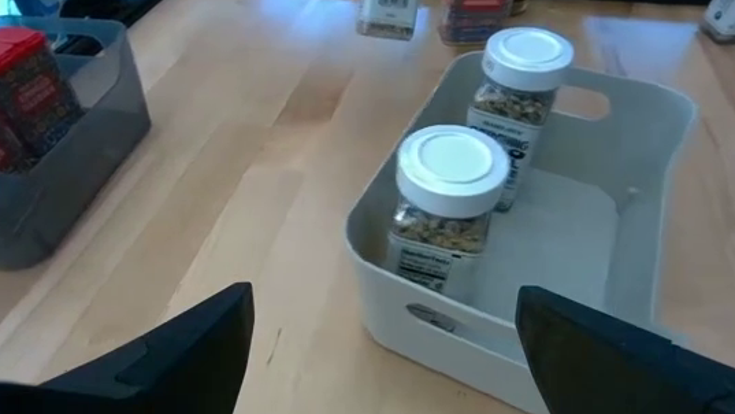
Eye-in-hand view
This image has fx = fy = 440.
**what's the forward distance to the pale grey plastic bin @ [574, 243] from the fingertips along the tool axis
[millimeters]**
169

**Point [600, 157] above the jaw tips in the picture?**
yes

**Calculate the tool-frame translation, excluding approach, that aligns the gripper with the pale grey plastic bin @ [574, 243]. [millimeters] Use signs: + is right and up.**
144, -51

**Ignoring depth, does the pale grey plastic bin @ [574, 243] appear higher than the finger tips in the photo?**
yes

